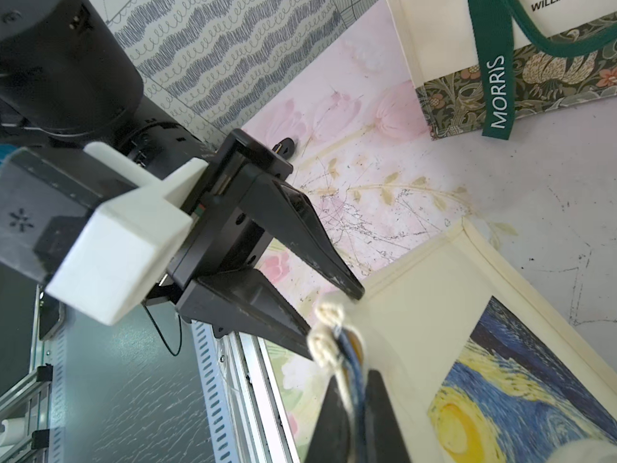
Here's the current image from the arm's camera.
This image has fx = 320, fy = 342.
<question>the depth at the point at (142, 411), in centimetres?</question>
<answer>60.2 centimeters</answer>
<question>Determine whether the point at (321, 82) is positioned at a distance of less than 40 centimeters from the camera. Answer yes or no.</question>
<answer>no</answer>
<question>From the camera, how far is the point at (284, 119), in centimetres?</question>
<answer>63.5 centimeters</answer>
